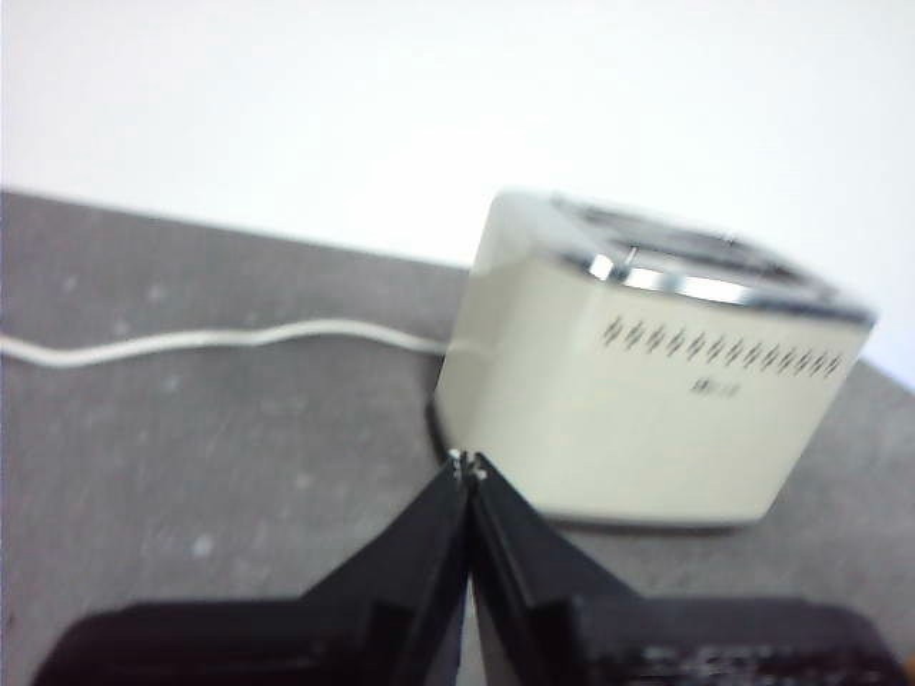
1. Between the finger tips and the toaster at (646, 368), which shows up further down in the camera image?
the finger tips
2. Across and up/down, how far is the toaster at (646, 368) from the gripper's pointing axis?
0.099 meters right and 0.067 meters down
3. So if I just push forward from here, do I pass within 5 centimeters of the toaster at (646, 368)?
no
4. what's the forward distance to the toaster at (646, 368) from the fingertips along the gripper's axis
about 0.217 meters
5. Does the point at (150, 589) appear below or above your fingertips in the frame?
below
